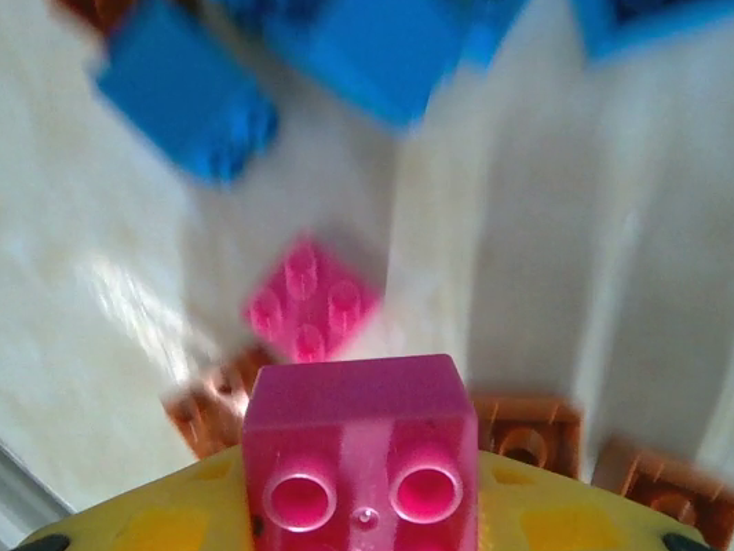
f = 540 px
Prompt: If you stuck a marker halfway between the long blue lego @ (x=170, y=79) and the orange-brown lego @ (x=663, y=482), which side of the marker would the orange-brown lego @ (x=663, y=482) be on, right or left?
Response: Right

Prompt: Viewing this image upside down (turned, not mirrored), which side of the long blue lego @ (x=170, y=79) is the orange-brown lego @ (x=663, y=482) on, right or left?
Response: Left

Prompt: If y increases upward from the bottom of the image, is the y of the long blue lego @ (x=170, y=79) minus the y of the orange brick @ (x=207, y=412) positive or negative?
Response: Positive

